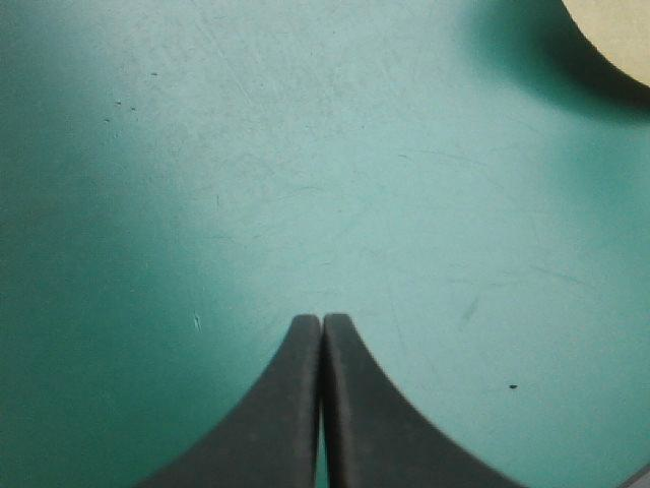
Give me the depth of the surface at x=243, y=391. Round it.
The surface at x=243, y=391 sits about 25cm away.
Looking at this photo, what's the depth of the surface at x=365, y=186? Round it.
About 29cm.
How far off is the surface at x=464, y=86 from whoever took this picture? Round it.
The surface at x=464, y=86 sits about 31cm away.
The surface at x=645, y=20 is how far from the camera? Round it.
Around 29cm.
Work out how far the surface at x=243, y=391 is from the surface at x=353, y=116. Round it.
About 17cm, straight-line.
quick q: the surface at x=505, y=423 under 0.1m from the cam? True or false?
False
